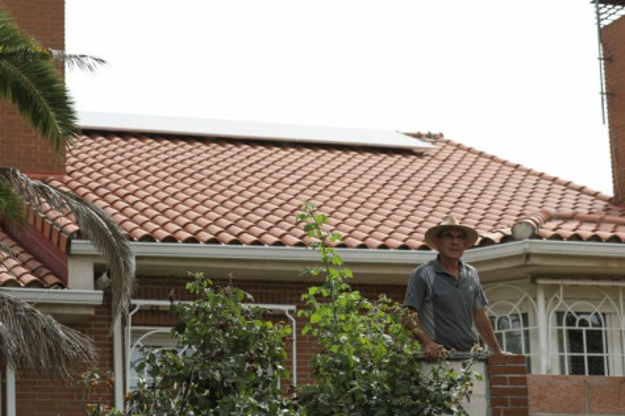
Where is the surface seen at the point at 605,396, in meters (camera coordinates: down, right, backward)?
(1.26, 1.96, -9.52)

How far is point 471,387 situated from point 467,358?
279mm

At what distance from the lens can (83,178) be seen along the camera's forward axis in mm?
16449

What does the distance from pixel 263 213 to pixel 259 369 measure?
6.47 metres

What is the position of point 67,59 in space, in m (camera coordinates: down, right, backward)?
(-1.21, -2.00, -11.51)

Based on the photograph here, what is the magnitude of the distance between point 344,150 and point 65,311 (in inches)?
273

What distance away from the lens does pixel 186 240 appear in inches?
556

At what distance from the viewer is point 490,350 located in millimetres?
9856

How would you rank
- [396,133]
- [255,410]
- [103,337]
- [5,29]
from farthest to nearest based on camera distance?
[396,133] → [103,337] → [5,29] → [255,410]

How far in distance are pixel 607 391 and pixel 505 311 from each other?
5580 mm

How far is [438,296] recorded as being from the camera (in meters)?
9.63

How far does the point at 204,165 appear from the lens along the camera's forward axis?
17728 mm

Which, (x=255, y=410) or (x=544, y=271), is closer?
(x=255, y=410)

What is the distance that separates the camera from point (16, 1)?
17398 millimetres

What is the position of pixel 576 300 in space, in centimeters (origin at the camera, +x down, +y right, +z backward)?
(97, 278, -1494)

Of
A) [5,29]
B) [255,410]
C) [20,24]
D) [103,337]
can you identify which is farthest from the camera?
[20,24]

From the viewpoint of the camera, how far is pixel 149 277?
14.4 metres

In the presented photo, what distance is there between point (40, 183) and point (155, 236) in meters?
2.61

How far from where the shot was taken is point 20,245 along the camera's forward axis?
50.7 feet

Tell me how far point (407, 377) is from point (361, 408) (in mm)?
361

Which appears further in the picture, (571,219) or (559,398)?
(571,219)

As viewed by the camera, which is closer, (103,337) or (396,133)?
(103,337)

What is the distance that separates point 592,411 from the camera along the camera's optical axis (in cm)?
944
